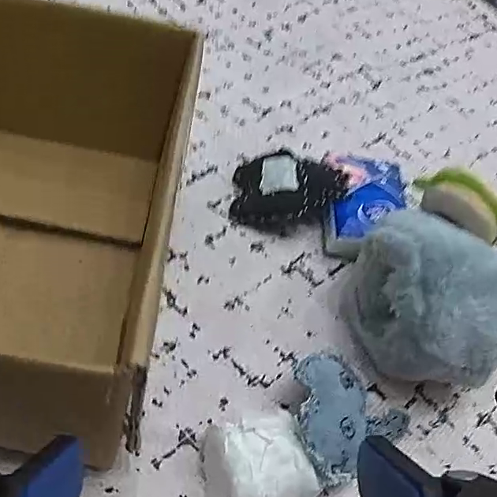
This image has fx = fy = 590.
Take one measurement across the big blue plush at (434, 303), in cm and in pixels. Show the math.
Physical span ≈ 7.7 cm
Edge pixels: (400, 382), (466, 229)
Span in the image = √((466 - 400)² + (382 - 229)²) = 167 px
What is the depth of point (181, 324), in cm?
28.5
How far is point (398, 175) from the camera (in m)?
0.355
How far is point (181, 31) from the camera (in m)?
0.269
